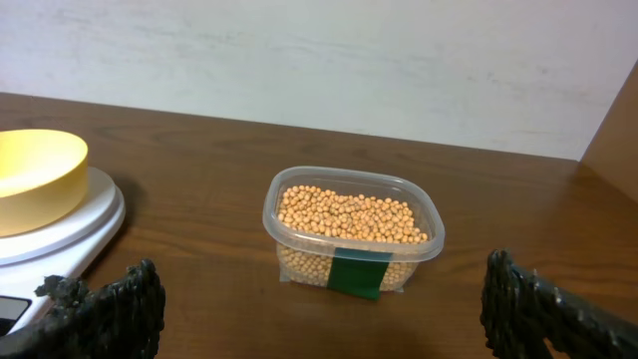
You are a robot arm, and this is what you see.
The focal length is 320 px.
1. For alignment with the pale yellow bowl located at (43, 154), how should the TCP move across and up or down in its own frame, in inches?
left 10.6 inches, then down 1.5 inches
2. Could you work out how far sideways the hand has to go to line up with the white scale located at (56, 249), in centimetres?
left 21.7 centimetres
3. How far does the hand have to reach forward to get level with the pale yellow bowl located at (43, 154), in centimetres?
roughly 22.3 centimetres
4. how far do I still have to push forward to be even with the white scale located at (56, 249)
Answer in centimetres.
roughly 14.4 centimetres
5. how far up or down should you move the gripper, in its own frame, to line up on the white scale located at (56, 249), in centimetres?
down 9.4 centimetres
